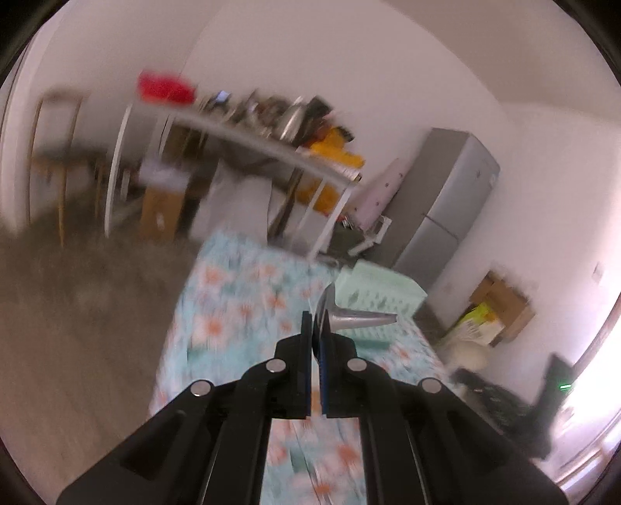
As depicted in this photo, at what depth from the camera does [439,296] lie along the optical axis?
2183mm

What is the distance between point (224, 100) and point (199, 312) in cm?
131.2

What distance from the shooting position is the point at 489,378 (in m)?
1.300

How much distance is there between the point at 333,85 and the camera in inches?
67.27

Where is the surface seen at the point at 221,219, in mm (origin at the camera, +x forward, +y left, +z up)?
(1377, 547, 260)

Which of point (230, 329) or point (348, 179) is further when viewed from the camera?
point (348, 179)

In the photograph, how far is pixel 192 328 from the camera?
11.25 inches

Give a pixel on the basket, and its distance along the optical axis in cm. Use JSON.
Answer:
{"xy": [382, 295], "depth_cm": 38.1}

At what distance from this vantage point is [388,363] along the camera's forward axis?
401 millimetres

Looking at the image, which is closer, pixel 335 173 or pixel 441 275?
pixel 335 173

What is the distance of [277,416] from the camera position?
0.220ft

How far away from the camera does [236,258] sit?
18.79 inches

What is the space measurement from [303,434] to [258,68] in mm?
2362

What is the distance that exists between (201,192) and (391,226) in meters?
1.707

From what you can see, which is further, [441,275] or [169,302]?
[441,275]

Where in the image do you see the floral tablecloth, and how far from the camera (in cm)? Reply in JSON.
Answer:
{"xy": [232, 303], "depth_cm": 36.1}

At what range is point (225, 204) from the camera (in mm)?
1328

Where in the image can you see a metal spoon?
[360, 319]

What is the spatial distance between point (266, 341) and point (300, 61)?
225.3 centimetres

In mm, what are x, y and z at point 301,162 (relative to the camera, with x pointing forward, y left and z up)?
(893, 36, 392)
